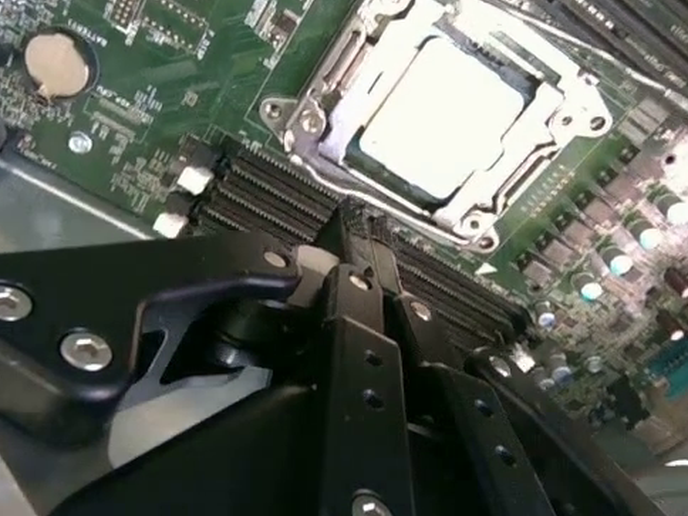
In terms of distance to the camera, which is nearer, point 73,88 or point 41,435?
point 41,435

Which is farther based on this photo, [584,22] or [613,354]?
[613,354]

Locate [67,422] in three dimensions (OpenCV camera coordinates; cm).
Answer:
(-3.3, 1.9, 6.4)

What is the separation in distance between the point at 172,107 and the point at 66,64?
35mm

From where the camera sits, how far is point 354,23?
17.2cm

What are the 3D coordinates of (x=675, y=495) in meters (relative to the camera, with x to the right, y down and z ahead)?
(0.124, 0.089, 0.212)

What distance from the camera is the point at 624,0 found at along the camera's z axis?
17.3 cm

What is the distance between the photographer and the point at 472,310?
233mm

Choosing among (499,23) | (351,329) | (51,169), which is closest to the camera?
(351,329)

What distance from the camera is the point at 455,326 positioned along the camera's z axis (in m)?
0.238

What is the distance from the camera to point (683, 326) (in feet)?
0.772

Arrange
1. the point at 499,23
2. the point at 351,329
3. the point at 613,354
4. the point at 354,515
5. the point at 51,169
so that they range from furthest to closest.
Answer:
the point at 613,354
the point at 51,169
the point at 499,23
the point at 351,329
the point at 354,515

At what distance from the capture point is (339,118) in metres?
0.185

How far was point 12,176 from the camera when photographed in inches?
7.46

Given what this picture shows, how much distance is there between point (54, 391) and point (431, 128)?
15.0 cm

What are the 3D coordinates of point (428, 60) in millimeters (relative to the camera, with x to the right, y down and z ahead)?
(26, -60, 175)

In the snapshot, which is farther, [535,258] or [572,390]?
[572,390]

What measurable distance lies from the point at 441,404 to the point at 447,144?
11.5cm

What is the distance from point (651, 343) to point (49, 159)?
0.833ft

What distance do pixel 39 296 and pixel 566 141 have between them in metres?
0.172

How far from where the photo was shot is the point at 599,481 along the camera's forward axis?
0.094 meters

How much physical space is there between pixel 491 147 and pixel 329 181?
5.6 cm

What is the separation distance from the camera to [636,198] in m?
0.209
